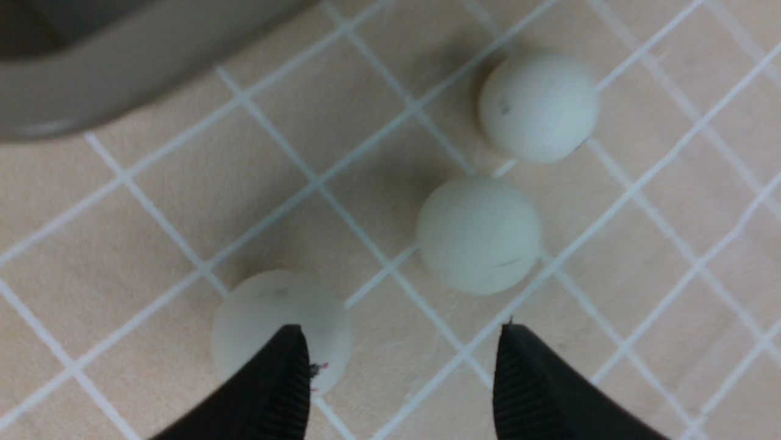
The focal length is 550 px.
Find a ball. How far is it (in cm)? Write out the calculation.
Pixel: (478, 230)
Edges: (416, 235), (540, 235)
Span in the image = 540 − 416 = 124 px
Physical span ≈ 3.8 cm
Depth = focal length × physical span ÷ span in the image = 550 × 3.8 ÷ 124 = 16.9 cm
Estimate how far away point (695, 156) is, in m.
0.224
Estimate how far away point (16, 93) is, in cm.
9.2
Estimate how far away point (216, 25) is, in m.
0.100
